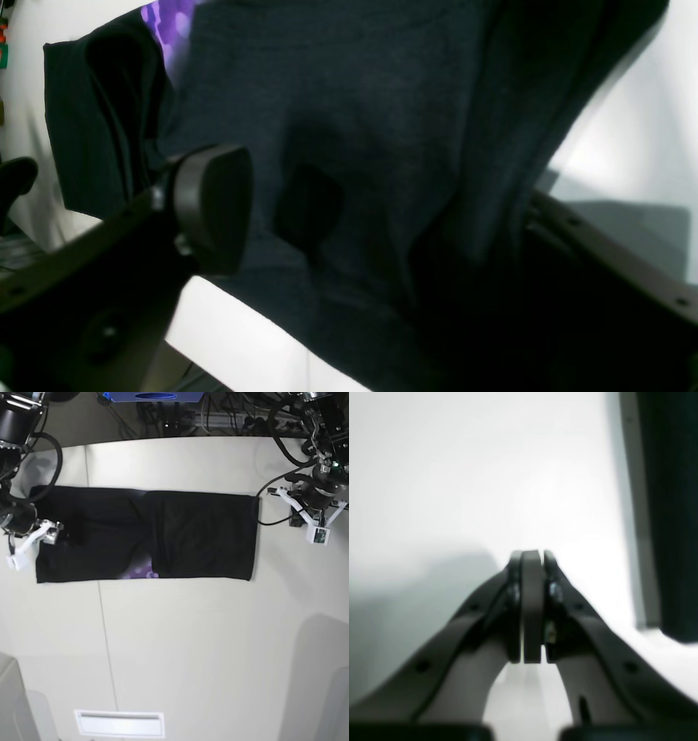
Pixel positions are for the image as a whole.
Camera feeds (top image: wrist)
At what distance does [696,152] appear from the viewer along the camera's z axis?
0.086 metres
